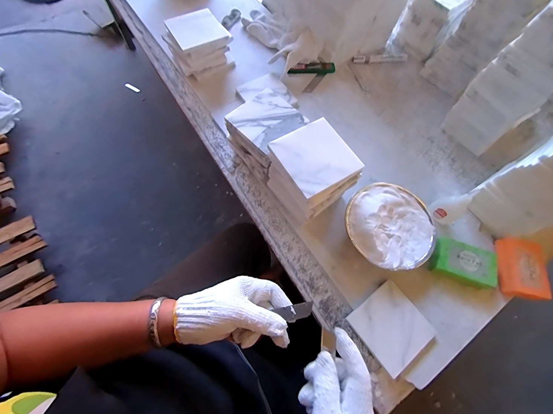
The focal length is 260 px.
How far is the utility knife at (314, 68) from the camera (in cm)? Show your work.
Edges: (289, 69), (335, 70)
Actual size across the line of sight: about 10.8 cm
Size in pixels = sqrt((335 - 289)^2 + (70 - 69)^2) = 46 px
Distance from the camera = focal length * actual size / size in pixels = 260 * 10.8 / 46 = 61.0 cm
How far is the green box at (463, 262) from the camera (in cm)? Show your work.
Edges: (429, 260), (498, 283)
Actual size across the line of sight: about 12.2 cm
Size in pixels = sqrt((498 - 429)^2 + (283 - 260)^2) = 73 px
Distance from the camera = focal length * actual size / size in pixels = 260 * 12.2 / 73 = 43.5 cm
